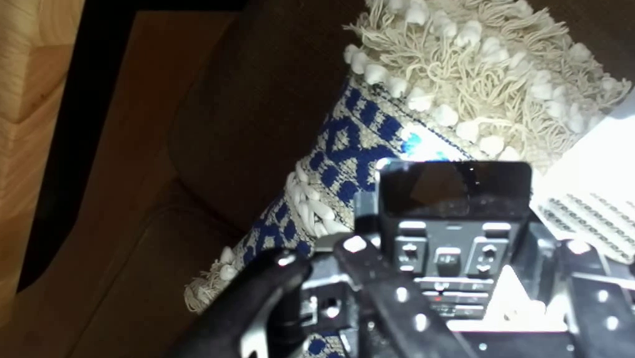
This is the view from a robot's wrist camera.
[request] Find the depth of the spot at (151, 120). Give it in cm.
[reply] 116.6
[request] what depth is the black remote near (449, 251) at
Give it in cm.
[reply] 13.8
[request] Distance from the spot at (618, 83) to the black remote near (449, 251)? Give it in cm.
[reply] 29.4
